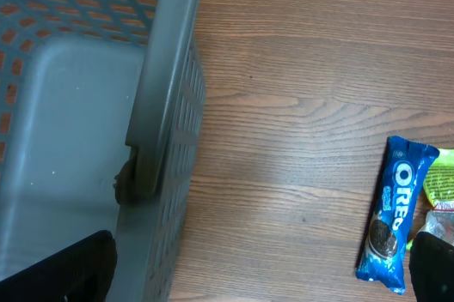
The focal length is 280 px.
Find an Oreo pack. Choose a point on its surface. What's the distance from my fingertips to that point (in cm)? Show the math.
Where the fingertips would meet: at (256, 246), depth: about 9.5 cm
Oreo pack: at (411, 155), depth: about 36.5 cm
Forward = object depth - fingertip depth = 36.5 - 9.5 = 27.0 cm
Right of the fingertips: about 20.1 cm
Down from the fingertips: about -2.4 cm
Distance = sqrt(forward^2 + right^2 + down^2) = sqrt(27.0^2 + 20.1^2 + (-2.4)^2) = 33.7 cm
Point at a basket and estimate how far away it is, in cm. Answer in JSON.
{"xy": [95, 82], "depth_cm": 38.2}
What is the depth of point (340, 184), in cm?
39.2
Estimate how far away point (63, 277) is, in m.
0.071
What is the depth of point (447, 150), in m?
0.380
